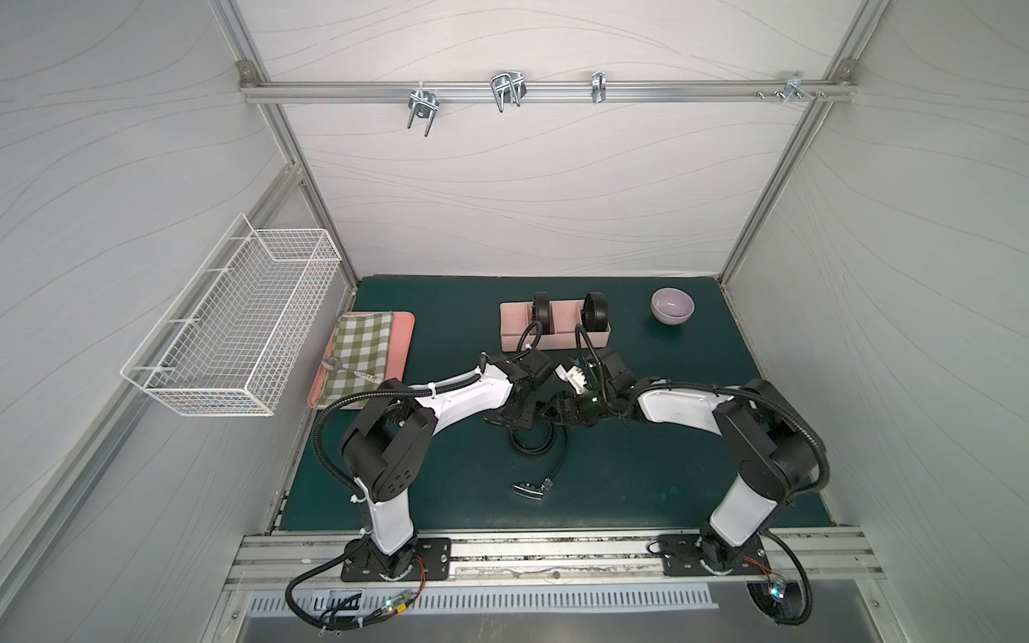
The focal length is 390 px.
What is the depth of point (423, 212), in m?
1.075
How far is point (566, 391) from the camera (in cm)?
81.7
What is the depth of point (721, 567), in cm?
67.6
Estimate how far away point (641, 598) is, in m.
0.716
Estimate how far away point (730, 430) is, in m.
0.492
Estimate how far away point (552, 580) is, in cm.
73.2
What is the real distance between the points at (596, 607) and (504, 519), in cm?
22.4
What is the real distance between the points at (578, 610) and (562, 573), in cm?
6.1
